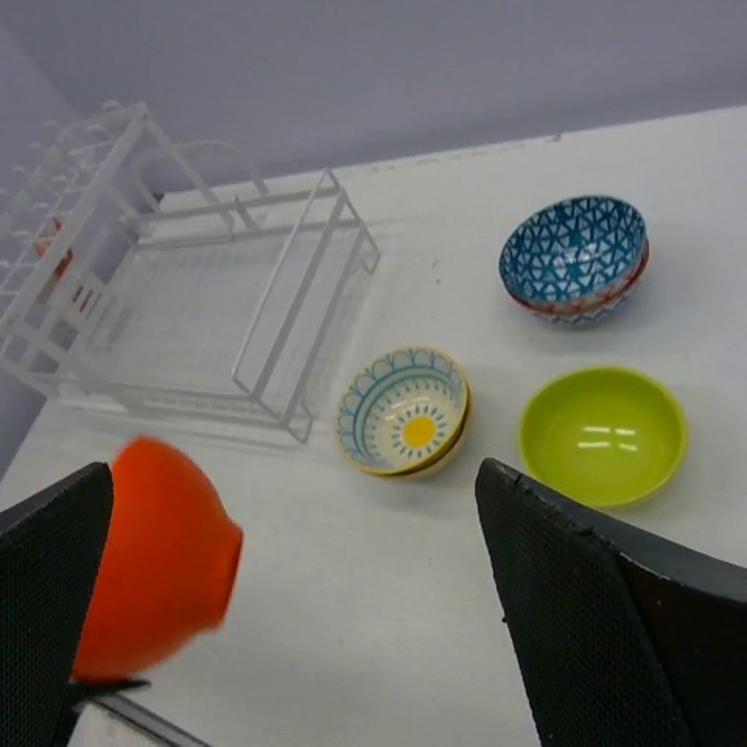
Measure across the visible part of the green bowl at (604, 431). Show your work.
Physical span ≈ 10.8 cm
Opposite edges: (532, 398), (675, 470)
Span in pixels = √((675 - 532)² + (470 - 398)²) = 160 px
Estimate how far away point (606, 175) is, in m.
0.620
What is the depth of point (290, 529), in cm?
58.3
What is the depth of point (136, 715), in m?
0.556
